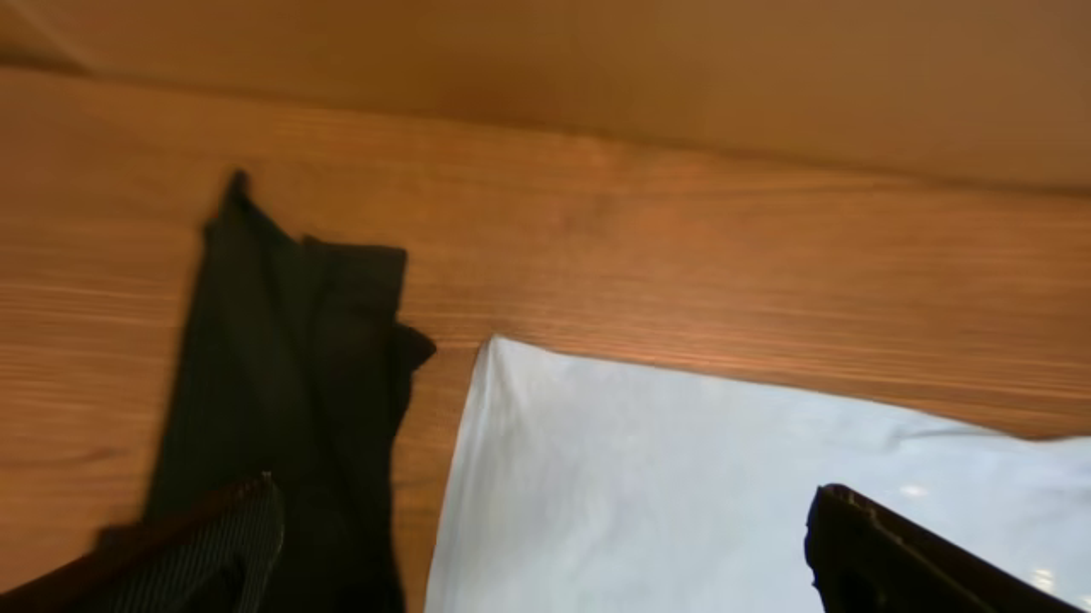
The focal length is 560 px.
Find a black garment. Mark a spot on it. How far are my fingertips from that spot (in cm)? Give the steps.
Where the fingertips would meet: pixel (542, 503), depth ≈ 9.5 cm
Black garment: pixel (300, 356), depth ≈ 34.8 cm
Ahead = object depth - fingertip depth = 34.8 - 9.5 = 25.3 cm
Right of the fingertips ≈ -15.4 cm
Down from the fingertips ≈ -0.3 cm
Distance = sqrt(ahead^2 + right^2 + down^2) = sqrt(25.3^2 + (-15.4)^2 + (-0.3)^2) = 29.6 cm
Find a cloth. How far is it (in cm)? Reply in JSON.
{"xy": [638, 470], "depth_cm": 35.4}
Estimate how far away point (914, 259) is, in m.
0.407
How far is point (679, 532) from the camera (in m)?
0.346
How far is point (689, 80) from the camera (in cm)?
34.1
